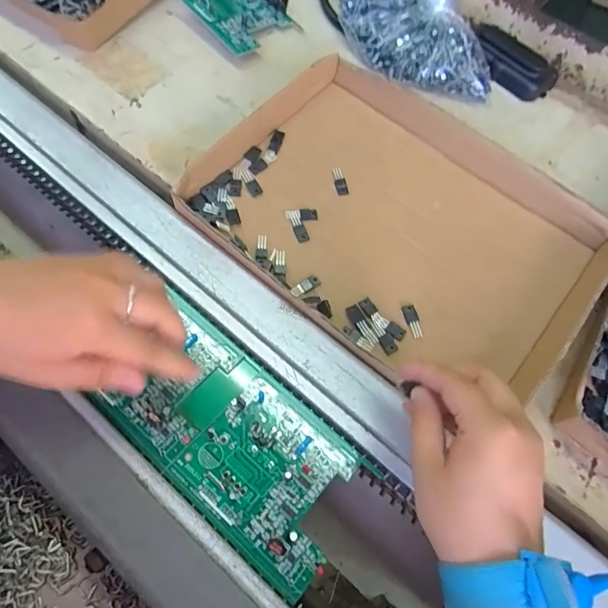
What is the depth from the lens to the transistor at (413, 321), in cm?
36.1
